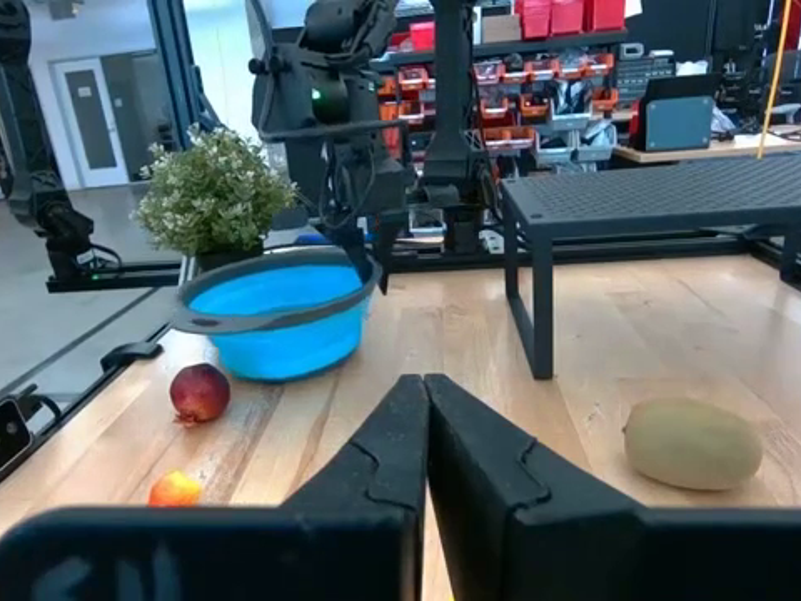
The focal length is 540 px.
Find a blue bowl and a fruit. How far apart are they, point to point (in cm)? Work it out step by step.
Blue bowl: at (277, 319), depth ~ 42.5 cm
Fruit: at (693, 448), depth ~ 30.8 cm
Offset in the image plane ~ 26.8 cm
Depth offset = 42.5 - 30.8 = 11.7 cm
Straight-line distance = sqrt(offset in the image plane**2 + depth offset**2) = sqrt(26.8**2 + 11.7**2) = 29.2 cm
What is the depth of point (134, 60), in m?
4.397
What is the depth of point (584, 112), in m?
2.224
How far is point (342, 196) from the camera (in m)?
0.495
